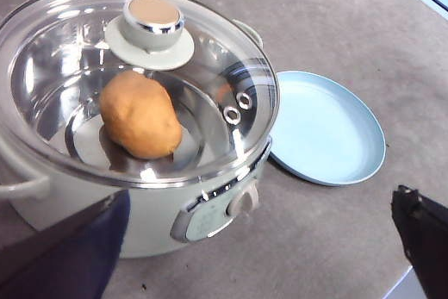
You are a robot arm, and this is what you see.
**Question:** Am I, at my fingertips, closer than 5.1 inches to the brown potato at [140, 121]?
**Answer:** No

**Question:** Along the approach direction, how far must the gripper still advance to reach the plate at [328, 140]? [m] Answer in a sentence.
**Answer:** Looking down the gripper's axis, the fingertips are behind the plate at [328, 140] by 0.390 metres.

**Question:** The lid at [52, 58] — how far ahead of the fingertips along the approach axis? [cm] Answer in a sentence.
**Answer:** Projected onto the approach axis, the distance from the fingertips to the lid at [52, 58] comes to 24.1 centimetres.

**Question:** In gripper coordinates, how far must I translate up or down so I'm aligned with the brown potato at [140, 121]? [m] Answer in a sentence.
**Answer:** In the end effector's frame, the vertical correction needed to align with the brown potato at [140, 121] is 0.051 metres down.

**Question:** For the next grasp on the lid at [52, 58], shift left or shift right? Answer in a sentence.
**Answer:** In the photo, the lid at [52, 58] is found to the left of the gripper.

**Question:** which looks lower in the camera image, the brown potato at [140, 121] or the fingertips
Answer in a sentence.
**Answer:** The fingertips are lower in the camera image.

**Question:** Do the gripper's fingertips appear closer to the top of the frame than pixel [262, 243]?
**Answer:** Yes.

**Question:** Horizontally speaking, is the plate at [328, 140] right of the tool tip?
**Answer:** Yes

